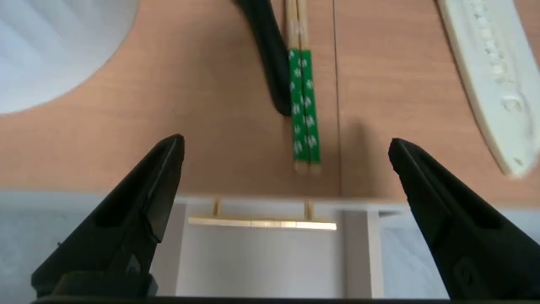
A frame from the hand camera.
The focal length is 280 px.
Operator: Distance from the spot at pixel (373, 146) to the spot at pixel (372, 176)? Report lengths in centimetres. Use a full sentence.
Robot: The spot at pixel (372, 176) and the spot at pixel (373, 146) are 2 centimetres apart.
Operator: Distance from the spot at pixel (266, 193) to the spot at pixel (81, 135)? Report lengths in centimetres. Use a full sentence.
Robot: The spot at pixel (81, 135) and the spot at pixel (266, 193) are 14 centimetres apart.
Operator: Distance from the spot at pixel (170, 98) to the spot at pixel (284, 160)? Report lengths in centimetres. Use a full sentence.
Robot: The spot at pixel (284, 160) and the spot at pixel (170, 98) are 10 centimetres apart.
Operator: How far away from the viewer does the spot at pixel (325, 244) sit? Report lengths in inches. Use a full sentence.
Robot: The z-distance from the camera to the spot at pixel (325, 244) is 22 inches.
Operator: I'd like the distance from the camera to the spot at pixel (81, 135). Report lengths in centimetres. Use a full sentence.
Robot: Looking through the camera, the spot at pixel (81, 135) is about 19 centimetres away.
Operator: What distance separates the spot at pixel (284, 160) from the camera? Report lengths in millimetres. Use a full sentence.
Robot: Measured from the camera, the spot at pixel (284, 160) is 197 millimetres away.
